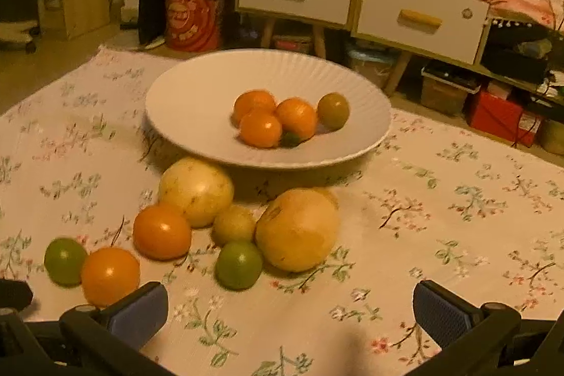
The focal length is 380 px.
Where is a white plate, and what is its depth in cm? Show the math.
Position in the image: (190, 102)
Edge pixels: (145, 102), (391, 115)
Apparent size = sqrt((391 - 145)**2 + (115 - 102)**2) = 246 px
True size ~ 20.6 cm
Depth = focal length * true size / apparent size = 380 * 20.6 / 246 = 31.8 cm
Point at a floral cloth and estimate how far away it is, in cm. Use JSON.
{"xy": [450, 206], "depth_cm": 28.3}
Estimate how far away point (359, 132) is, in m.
0.306
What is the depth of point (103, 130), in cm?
31.3
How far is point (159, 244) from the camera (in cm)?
21.6
